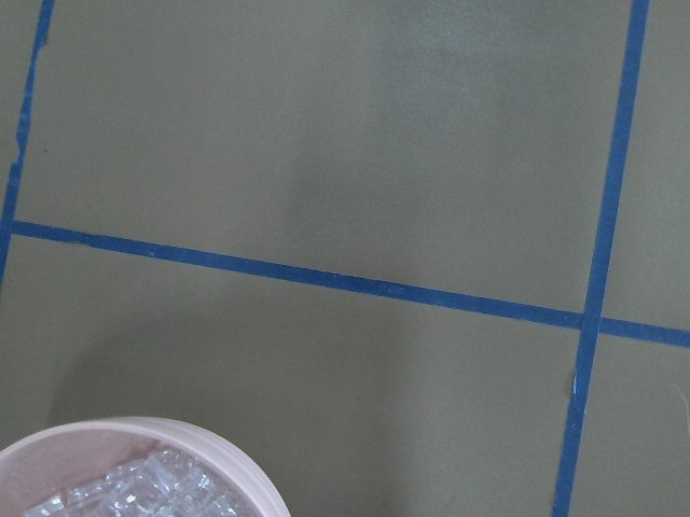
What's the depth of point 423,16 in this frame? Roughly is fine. 328 millimeters, roughly.
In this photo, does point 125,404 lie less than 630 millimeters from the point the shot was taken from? Yes.
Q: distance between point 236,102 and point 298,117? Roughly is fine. 44 millimeters or so.
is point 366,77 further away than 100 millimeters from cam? Yes.
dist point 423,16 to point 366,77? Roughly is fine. Roughly 54 millimeters.
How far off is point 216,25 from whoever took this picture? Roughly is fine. It's 344 millimeters away.
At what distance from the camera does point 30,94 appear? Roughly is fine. I'd estimate 358 millimeters.
